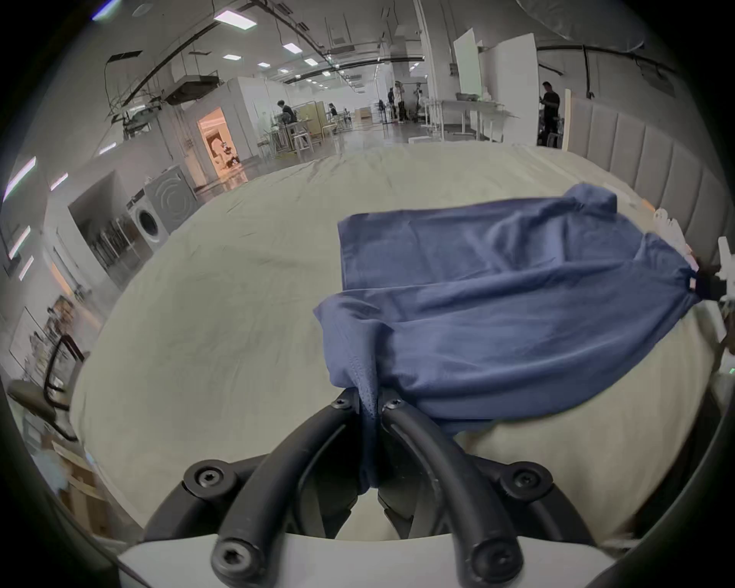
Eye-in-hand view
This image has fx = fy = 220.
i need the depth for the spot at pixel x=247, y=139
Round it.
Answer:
The camera is 487 cm from the spot at pixel x=247, y=139.
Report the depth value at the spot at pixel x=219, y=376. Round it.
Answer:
About 21 cm from the camera.
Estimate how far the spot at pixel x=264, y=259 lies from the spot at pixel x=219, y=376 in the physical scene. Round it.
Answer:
Estimated: 23 cm.
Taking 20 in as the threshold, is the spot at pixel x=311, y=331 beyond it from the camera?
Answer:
no
